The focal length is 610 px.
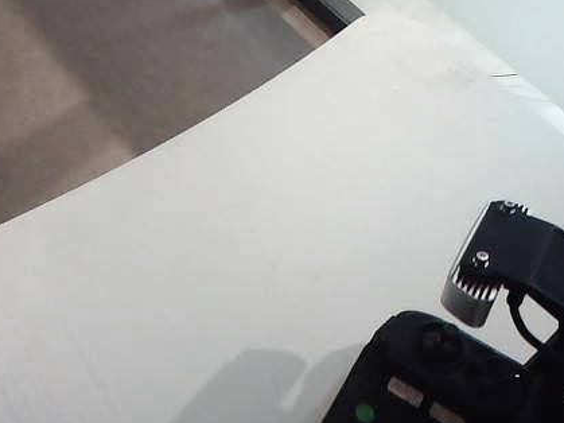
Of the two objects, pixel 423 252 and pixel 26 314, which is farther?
pixel 423 252

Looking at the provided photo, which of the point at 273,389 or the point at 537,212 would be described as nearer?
the point at 273,389

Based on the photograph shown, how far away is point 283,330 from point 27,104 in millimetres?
1109

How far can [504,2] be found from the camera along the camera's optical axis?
3.744ft

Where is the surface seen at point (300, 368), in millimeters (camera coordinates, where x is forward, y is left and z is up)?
(366, -11, -95)

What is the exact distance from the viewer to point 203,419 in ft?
1.101

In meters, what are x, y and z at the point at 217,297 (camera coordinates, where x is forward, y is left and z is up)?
(0.382, 0.041, -0.054)

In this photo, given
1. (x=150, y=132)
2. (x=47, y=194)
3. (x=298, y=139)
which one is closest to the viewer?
(x=298, y=139)

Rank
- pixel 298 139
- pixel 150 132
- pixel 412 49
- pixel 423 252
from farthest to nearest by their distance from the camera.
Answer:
1. pixel 150 132
2. pixel 412 49
3. pixel 298 139
4. pixel 423 252

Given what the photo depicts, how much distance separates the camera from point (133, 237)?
0.393 metres

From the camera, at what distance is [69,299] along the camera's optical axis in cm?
35.7

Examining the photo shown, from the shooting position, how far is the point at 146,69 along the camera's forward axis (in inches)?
56.57

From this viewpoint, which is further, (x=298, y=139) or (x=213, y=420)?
(x=298, y=139)

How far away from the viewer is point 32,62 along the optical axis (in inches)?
54.07

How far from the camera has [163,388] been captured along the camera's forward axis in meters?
0.341

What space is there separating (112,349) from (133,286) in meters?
0.043

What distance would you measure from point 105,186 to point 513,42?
0.965m

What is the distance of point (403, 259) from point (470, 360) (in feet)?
0.332

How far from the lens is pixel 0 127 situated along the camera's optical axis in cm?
125.1

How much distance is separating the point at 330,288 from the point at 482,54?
96.3cm

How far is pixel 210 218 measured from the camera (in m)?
0.415

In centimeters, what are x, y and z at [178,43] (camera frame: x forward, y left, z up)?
(151.1, 25.4, 41.0)

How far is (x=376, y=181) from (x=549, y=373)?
0.626 ft
